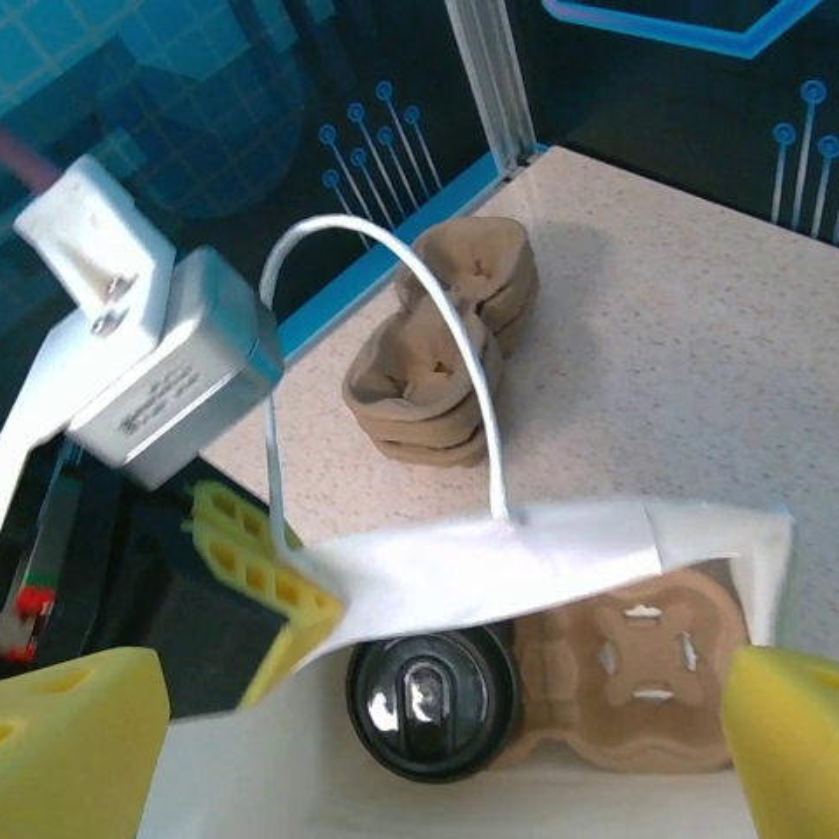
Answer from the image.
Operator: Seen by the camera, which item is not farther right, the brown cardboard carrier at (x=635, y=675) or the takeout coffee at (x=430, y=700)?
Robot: the takeout coffee
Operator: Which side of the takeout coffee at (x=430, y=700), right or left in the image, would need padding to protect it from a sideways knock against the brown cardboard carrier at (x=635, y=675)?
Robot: right
